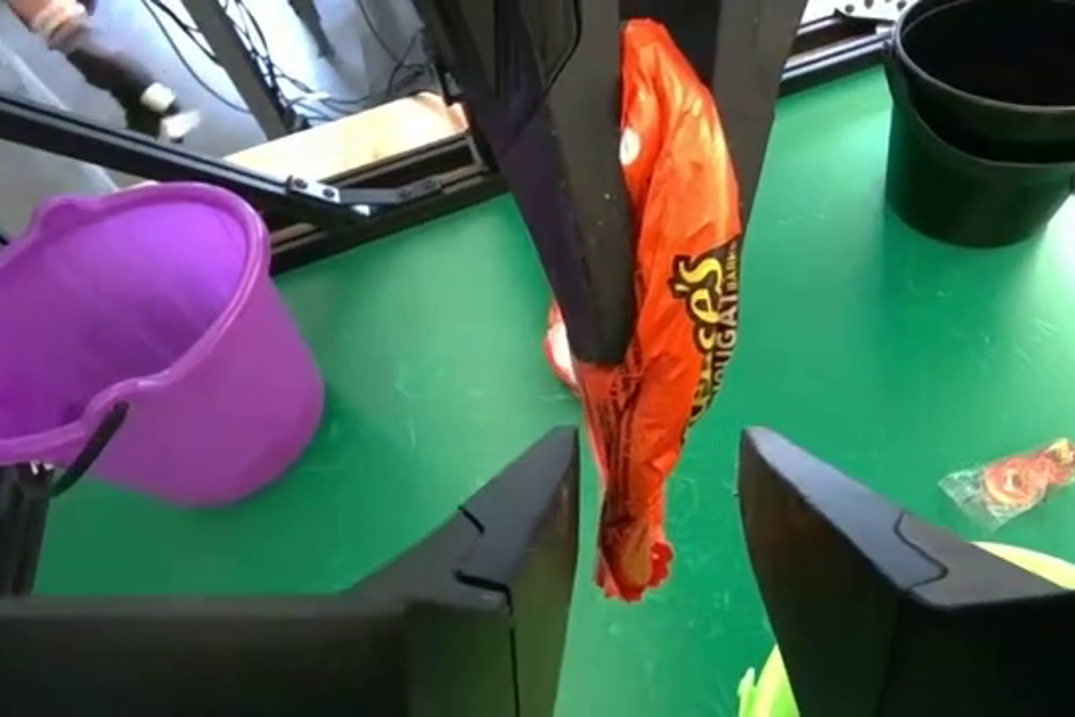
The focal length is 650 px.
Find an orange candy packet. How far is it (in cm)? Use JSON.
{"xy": [657, 299], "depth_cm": 8.6}
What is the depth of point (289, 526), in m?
0.373
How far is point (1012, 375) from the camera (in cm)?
37.2
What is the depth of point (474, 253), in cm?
48.5
